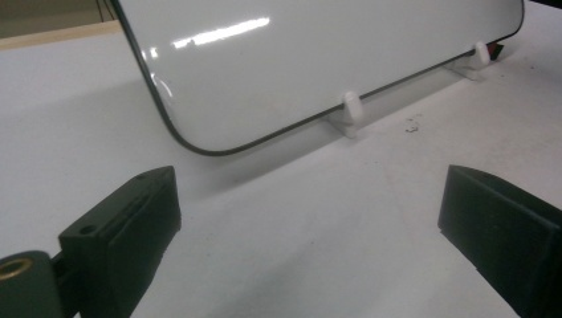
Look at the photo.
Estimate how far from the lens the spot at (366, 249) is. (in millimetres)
About 163 millimetres.

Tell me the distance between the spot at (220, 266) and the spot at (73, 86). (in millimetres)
About 222 millimetres.

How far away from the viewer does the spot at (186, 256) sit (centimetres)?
About 15.7 centimetres.

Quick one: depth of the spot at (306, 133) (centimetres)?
About 22.7 centimetres.

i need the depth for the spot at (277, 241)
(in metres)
About 0.165 metres.

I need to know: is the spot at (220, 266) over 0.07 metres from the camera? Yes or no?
Yes.

